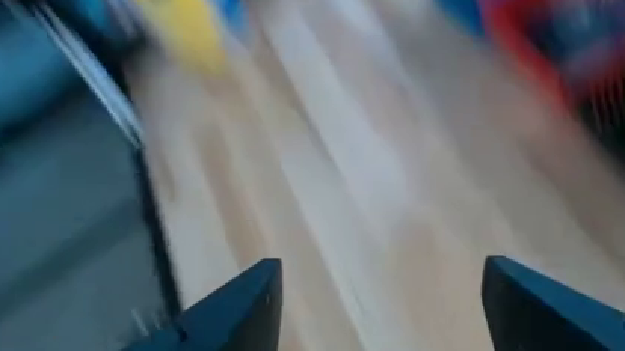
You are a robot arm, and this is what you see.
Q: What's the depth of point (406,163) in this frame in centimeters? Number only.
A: 40.5
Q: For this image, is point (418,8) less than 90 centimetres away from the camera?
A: yes
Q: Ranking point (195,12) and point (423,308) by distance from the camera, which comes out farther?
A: point (195,12)
